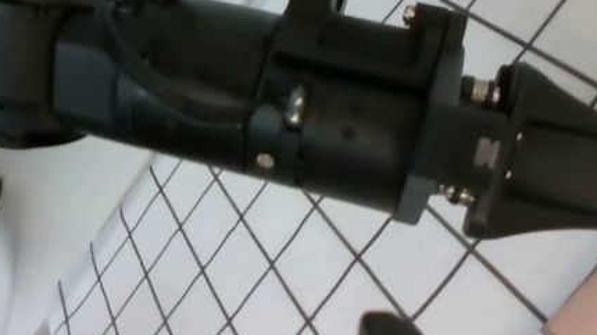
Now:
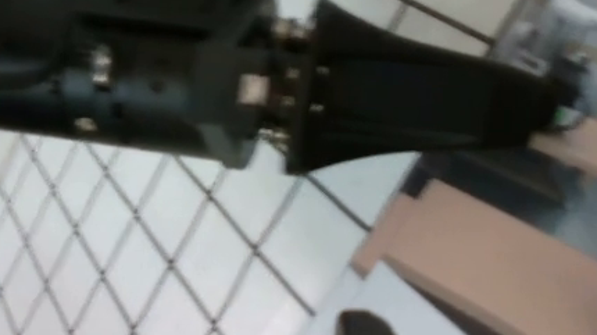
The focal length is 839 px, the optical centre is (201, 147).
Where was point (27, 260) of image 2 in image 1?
[146, 292]
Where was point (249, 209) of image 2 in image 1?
[404, 278]
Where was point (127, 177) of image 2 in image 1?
[265, 225]
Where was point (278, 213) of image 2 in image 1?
[438, 288]
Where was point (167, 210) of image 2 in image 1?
[308, 266]
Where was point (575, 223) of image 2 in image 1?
out of view
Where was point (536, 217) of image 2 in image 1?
out of view
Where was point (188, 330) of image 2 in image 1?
out of view
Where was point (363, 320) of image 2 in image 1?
on the gripper
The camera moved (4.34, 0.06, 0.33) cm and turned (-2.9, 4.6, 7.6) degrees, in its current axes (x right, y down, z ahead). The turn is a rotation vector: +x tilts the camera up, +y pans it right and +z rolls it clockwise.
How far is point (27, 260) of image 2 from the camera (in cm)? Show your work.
Match in image 1: (146, 292)
Lens distortion: small
Without the rotation = (146, 292) rotated by (2.9, -4.6, -7.6) degrees = (96, 260)
Shift in x = 96 - 27 = 69 px
Pixels from centre = 96 - 201 = -105 px
Depth = (focal length * move right - pixels from centre * move ahead) / shift = (839 * 4.34 - (-105) * 0.33) / 69 = (3641.26 - (-34.65)) / 69 = 3675.91 / 69 = 53.3 cm
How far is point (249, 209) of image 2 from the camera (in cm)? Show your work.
Match in image 1: (404, 278)
Lens distortion: small
Without the rotation = (404, 278) rotated by (2.9, -4.6, -7.6) degrees = (345, 210)
Shift in x = 345 - 249 = 96 px
Pixels from centre = 345 - 201 = 144 px
Depth = (focal length * move right - pixels from centre * move ahead) / shift = (839 * 4.34 - 144 * 0.33) / 96 = (3641.26 - 47.52) / 96 = 3593.74 / 96 = 37.4 cm
